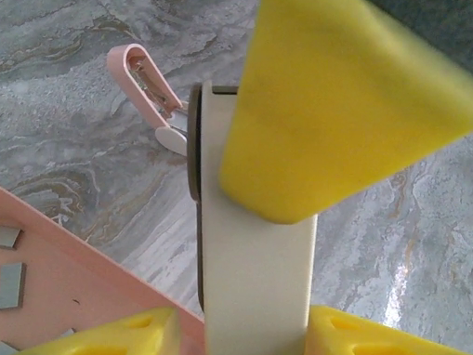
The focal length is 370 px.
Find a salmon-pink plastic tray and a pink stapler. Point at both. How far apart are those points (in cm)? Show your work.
Salmon-pink plastic tray: pixel (77, 290), depth ≈ 21.3 cm
Pink stapler: pixel (133, 68), depth ≈ 21.5 cm
Difference across the image ≈ 13.5 cm
Depth difference = 21.5 - 21.3 = 0.2 cm
Total distance = √(difference across the image² + depth difference²) = √(13.5² + 0.2²) = 13.5 cm
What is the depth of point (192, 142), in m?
0.069
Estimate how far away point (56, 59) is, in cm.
29.2
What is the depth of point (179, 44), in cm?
31.1
